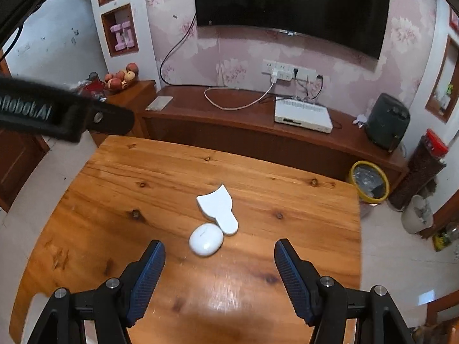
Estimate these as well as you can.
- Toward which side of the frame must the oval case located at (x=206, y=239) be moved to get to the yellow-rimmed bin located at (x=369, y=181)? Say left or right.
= right
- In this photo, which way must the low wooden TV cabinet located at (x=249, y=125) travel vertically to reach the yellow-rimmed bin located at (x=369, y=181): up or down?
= down
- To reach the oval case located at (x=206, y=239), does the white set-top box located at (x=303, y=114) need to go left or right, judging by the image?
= left
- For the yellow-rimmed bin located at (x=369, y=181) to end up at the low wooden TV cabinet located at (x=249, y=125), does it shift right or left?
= left
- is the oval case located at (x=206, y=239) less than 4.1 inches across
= yes
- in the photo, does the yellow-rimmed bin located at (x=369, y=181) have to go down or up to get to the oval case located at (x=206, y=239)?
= down
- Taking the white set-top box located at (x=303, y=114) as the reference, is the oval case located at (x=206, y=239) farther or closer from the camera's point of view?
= closer
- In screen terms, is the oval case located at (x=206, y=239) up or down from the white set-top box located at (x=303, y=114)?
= down
